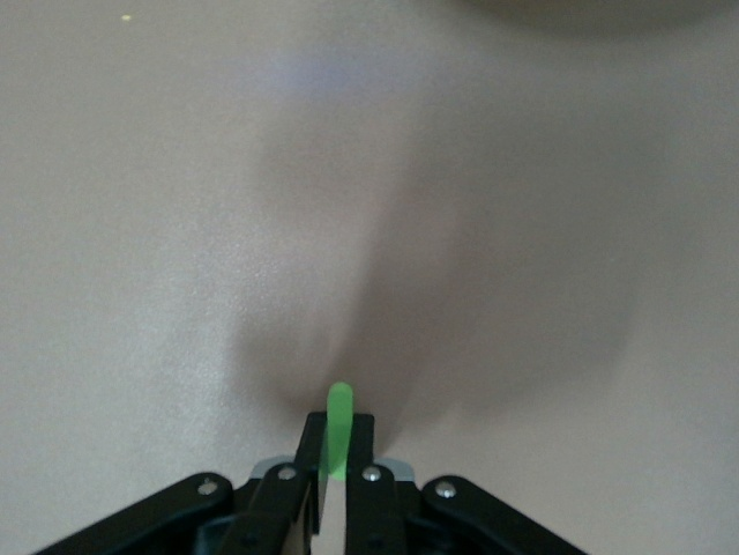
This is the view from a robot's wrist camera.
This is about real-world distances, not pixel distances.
The segment joining the spot at pixel (x=96, y=497) and the spot at pixel (x=714, y=502) has a length of 22.7 cm.
The distance between the lens and the spot at pixel (x=483, y=413) is 15.8 cm.
The estimated depth of the spot at pixel (x=96, y=497) from the camera is 16.1 cm.
The range from the camera to the spot at pixel (x=646, y=39) is 14.1 cm.
The picture puts the spot at pixel (x=23, y=285) at a depth of 15.0 cm.
The distance between the camera and the spot at pixel (x=714, y=502) comes out to 16.4 cm.
From the spot at pixel (x=467, y=420) to the spot at pixel (x=646, y=39) it is 13.8 cm.
The distance between the lens and the spot at pixel (x=622, y=119) is 14.5 cm.
